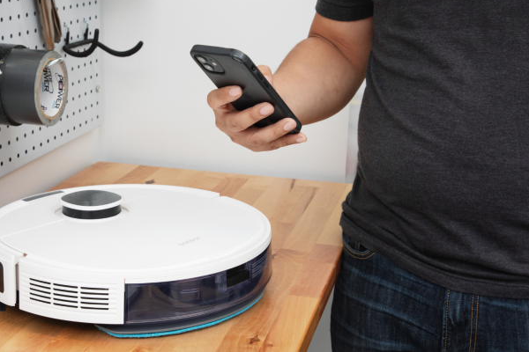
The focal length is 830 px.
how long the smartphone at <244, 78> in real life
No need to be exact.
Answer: 150 mm
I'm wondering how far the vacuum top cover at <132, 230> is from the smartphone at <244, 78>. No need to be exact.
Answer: 215 mm
